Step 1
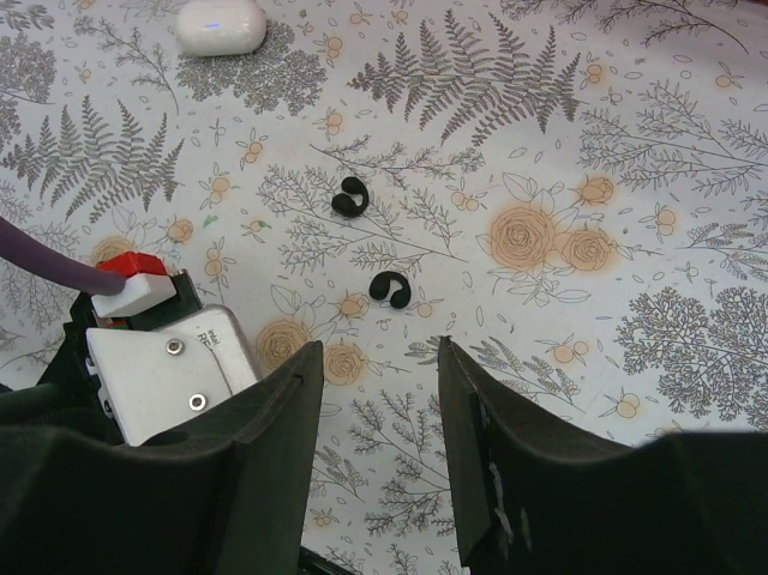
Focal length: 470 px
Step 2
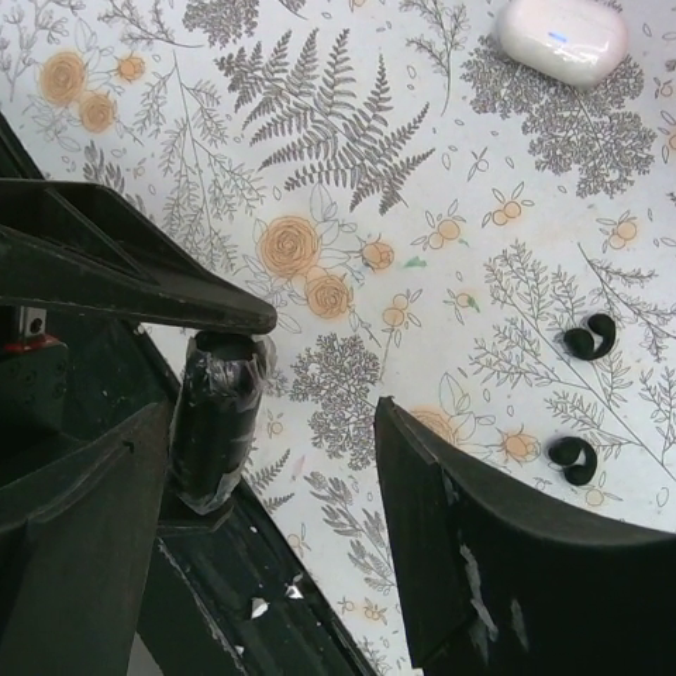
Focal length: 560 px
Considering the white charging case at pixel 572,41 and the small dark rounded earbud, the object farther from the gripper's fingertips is the white charging case.
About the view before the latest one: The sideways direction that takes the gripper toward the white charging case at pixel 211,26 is left.
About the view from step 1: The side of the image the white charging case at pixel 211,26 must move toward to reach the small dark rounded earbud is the right.
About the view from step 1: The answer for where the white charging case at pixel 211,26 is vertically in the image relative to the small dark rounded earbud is up.
